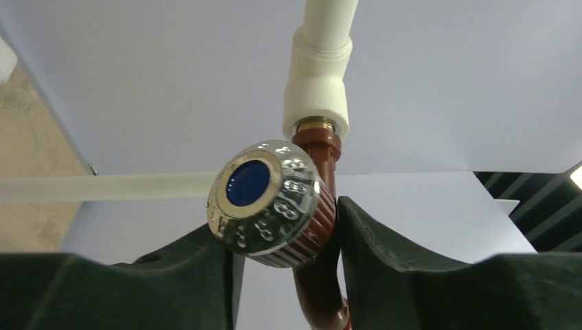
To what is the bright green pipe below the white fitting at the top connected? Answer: The pipe below the white fitting is reddish-brown rather than bright green, and it is connected to that white fitting.
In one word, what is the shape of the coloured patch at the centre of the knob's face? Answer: Round
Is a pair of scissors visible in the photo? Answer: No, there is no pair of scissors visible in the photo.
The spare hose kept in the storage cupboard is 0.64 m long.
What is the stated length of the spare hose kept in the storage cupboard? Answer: The stated length of the spare hose is 0.64 m.
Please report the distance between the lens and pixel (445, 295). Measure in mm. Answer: approx. 48 millimeters
